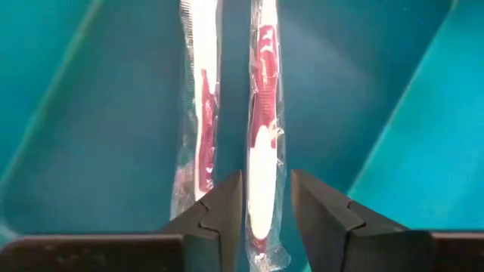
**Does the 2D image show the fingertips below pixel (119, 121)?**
Yes.

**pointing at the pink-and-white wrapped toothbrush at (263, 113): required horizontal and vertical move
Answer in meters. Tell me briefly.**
Needs 0.003m left and 0.025m up to point at the pink-and-white wrapped toothbrush at (263, 113).

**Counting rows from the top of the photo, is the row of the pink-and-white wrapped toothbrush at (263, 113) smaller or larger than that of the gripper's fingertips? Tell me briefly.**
The row number is smaller for the pink-and-white wrapped toothbrush at (263, 113).

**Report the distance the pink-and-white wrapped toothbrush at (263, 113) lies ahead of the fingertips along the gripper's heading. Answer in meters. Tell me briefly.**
Still 0.017m.

